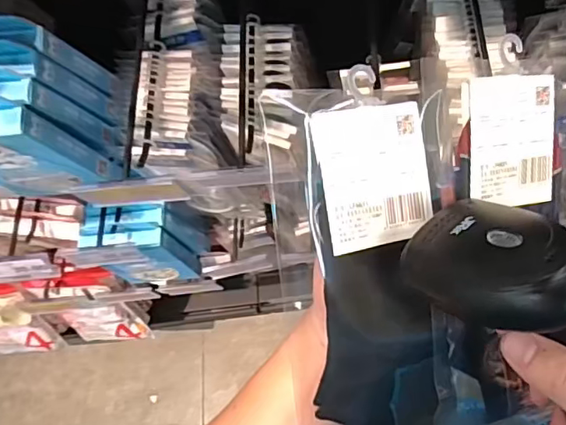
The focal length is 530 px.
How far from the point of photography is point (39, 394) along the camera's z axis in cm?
140.7

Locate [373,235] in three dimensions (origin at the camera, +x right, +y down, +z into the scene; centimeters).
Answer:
(5.6, 1.3, 31.1)

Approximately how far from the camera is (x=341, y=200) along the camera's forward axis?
0.306 meters

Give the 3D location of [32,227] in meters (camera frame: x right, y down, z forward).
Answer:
(-0.327, 0.020, 0.828)

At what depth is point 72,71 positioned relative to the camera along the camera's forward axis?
0.631 metres

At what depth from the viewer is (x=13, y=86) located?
0.566 meters

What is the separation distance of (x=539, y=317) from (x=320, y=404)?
5.95 inches

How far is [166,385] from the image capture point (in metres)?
1.372

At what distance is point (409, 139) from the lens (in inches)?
12.20

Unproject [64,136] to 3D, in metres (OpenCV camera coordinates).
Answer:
(-0.213, -0.079, 0.610)

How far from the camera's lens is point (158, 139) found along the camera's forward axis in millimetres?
631

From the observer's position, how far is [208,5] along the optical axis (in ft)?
2.350

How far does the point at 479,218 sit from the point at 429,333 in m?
0.098

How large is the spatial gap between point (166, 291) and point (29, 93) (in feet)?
1.734

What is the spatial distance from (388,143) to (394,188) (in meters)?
0.027

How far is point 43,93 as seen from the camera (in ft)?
1.909
